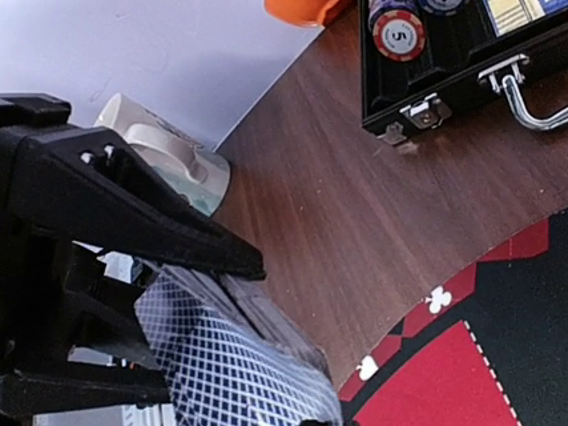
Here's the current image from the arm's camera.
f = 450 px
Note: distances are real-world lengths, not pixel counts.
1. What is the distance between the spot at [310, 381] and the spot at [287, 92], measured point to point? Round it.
15 inches
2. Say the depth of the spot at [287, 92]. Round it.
18 inches
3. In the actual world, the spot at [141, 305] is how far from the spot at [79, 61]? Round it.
17 inches
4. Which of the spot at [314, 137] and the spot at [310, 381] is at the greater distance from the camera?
The spot at [314, 137]
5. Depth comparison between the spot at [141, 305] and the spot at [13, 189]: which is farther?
The spot at [141, 305]
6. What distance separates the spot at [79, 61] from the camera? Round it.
19 inches
